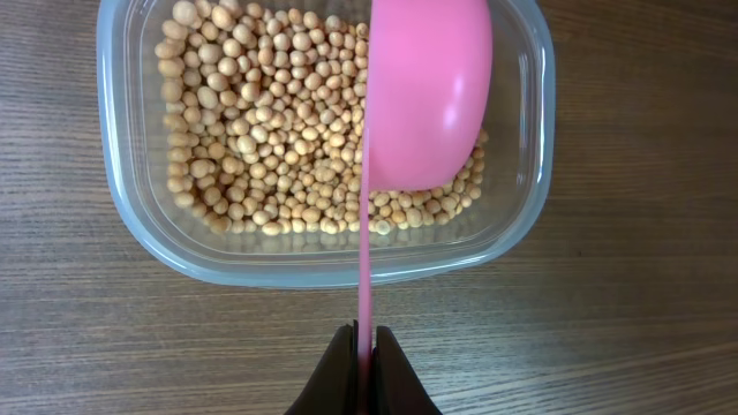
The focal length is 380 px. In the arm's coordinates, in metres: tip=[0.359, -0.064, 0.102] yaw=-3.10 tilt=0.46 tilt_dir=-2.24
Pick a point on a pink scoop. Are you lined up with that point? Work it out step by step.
Pink scoop: at (431, 34)
Going straight down, the gripper lands at: (327, 291)
Gap right in the image: about 0.022 m
Gap up in the image: about 0.082 m
Image right, in the arm's axes = (cos(yaw), sin(yaw)) = (cos(-3.10), sin(-3.10)) = (-0.999, -0.042)
Image up, in the arm's axes = (-sin(yaw), cos(yaw)) = (0.042, -0.999)
Move = gap right * image right + gap up * image up = 0.022 * (-0.999, -0.042) + 0.082 * (0.042, -0.999) = (-0.019, -0.083) m
Goal = tip + move = (0.359, -0.064) + (-0.019, -0.083) = (0.340, -0.147) m
Distance to move = sqrt((-0.019)^2 + (-0.083)^2) = 0.085 m
Lined up (within 0.02 m)? 0.085 >= 0.02, so no
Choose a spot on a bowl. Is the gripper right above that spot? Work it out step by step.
Bowl: at (251, 259)
Going straight down, the gripper lands at: (327, 291)
Gap right in the image: about -0.027 m
Gap up in the image: about 0.012 m
Image right, in the arm's axes = (cos(yaw), sin(yaw)) = (cos(-3.10), sin(-3.10)) = (-0.999, -0.042)
Image up, in the arm's axes = (-sin(yaw), cos(yaw)) = (0.042, -0.999)
Move = gap right * image right + gap up * image up = -0.027 * (-0.999, -0.042) + 0.012 * (0.042, -0.999) = (0.027, -0.011) m
Goal = tip + move = (0.359, -0.064) + (0.027, -0.011) = (0.386, -0.075) m
Distance to move = sqrt(0.027^2 + (-0.011)^2) = 0.029 m
Lined up (within 0.02 m)? 0.029 >= 0.02, so no
